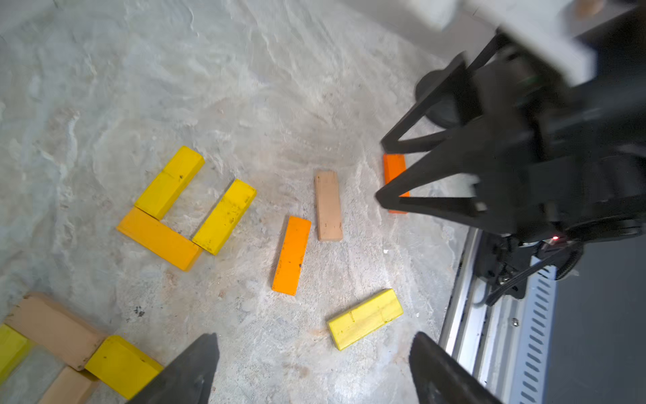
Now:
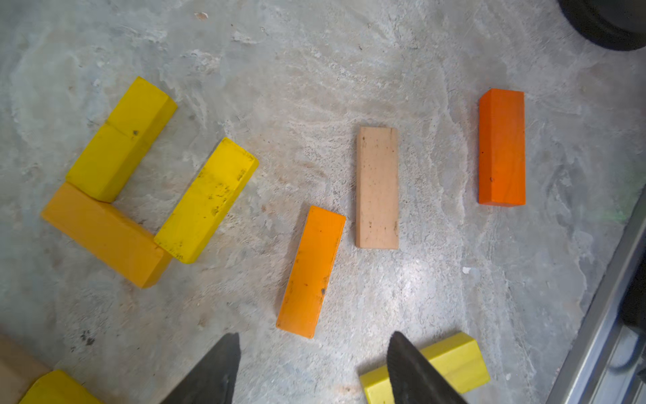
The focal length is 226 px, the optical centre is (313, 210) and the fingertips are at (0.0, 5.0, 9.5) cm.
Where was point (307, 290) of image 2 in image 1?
[290, 265]
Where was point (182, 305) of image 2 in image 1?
[207, 284]
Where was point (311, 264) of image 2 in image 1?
[292, 249]
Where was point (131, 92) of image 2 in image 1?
[179, 153]
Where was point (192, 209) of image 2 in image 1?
[217, 220]
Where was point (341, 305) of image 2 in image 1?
[312, 277]
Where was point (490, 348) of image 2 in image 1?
[404, 298]
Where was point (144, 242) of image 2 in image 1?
[186, 241]
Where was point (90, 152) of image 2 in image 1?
[150, 188]
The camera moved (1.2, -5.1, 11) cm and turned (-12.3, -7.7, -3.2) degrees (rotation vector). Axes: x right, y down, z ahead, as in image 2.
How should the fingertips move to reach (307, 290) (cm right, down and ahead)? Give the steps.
Same point in image 1: (290, 265)
Lens distortion: small
Without the rotation = (290, 265) rotated by (12.3, 7.7, 3.2) degrees = (319, 215)
Parallax in y = 215 - 290 = -75 px
Pixels from centre = 215 - 210 = 5 px
Depth = (focal length * move down - pixels from centre * move ahead) / parallax = (226 * (-5.1) - 5 * 11) / (-75) = (-1152.6 - 55) / (-75) = -1207.6 / (-75) = 16.1 cm
Right of the camera ~ -0.5 cm
Down from the camera ~ 5.3 cm
From the fingertips = (right, down, depth) - fingertips = (-0.5, 5.3, 16.1) - (0.0, 5.0, 9.5) = (-0.5, 0.3, 6.6) cm
Would the fingertips close on that exact spot? no
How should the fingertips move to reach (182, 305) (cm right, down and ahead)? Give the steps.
Same point in image 1: (207, 284)
Lens distortion: small
Without the rotation = (207, 284) rotated by (12.3, 7.7, 3.2) degrees = (243, 226)
Parallax in y = 226 - 305 = -79 px
Pixels from centre = 226 - 210 = 16 px
Depth = (focal length * move down - pixels from centre * move ahead) / parallax = (226 * (-5.1) - 16 * 11) / (-79) = (-1152.6 - 176) / (-79) = -1328.6 / (-79) = 16.8 cm
Right of the camera ~ -9.8 cm
Down from the camera ~ 6.6 cm
From the fingertips = (right, down, depth) - fingertips = (-9.8, 6.6, 16.8) - (0.0, 5.0, 9.5) = (-9.8, 1.6, 7.3) cm
Would the fingertips close on that exact spot? no
